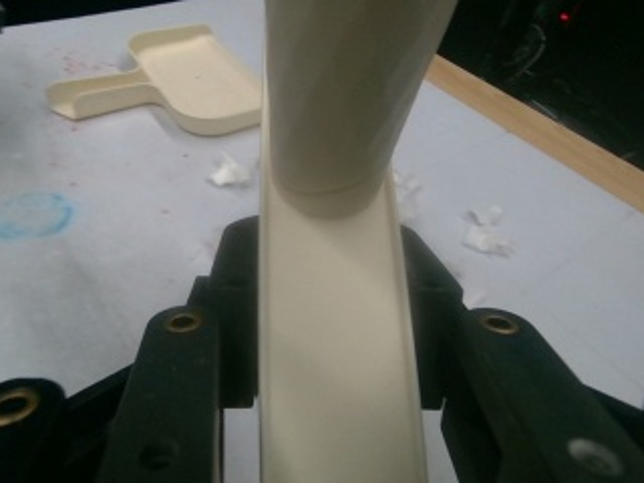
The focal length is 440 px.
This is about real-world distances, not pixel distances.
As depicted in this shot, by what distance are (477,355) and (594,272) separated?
28.9 centimetres

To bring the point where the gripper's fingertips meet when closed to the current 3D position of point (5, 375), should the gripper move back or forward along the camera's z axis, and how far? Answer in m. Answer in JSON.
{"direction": "forward", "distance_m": 0.087}

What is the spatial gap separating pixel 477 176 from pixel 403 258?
11.97 inches

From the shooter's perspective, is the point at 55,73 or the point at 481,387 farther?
the point at 55,73

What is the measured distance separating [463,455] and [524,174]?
0.35 m

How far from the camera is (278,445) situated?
0.07 meters

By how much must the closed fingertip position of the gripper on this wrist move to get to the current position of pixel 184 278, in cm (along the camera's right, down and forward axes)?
(-8.1, 1.4, 14.2)

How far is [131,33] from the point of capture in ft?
1.49

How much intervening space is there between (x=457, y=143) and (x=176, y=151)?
0.24 meters

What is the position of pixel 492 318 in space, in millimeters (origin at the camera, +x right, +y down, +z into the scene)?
(29, 13, 77)

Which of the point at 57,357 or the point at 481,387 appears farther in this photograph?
the point at 57,357

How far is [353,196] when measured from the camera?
0.09 metres

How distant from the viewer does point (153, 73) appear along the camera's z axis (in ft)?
1.32

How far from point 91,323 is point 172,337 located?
19.0 centimetres

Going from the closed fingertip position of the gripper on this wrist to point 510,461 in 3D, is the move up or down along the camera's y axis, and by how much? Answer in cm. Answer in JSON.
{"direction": "down", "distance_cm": 1.9}

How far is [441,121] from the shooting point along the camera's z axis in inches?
16.37

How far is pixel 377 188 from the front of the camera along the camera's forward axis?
9.3 cm

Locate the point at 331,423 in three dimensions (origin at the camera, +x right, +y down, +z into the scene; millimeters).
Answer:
(1, 29, 71)

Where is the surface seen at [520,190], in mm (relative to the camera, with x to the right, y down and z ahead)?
(156, -41, 361)

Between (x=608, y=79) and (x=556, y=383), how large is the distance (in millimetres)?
1901

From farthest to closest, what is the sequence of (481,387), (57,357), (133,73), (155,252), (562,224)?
1. (133,73)
2. (562,224)
3. (155,252)
4. (57,357)
5. (481,387)

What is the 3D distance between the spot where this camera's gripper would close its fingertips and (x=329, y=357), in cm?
3.8

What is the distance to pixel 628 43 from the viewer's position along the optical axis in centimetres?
152.6

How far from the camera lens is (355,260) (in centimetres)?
8.6

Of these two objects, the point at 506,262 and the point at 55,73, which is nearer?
the point at 506,262

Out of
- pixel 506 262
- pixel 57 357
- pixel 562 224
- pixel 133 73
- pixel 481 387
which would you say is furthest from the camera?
pixel 133 73

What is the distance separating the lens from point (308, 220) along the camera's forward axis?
3.56 inches
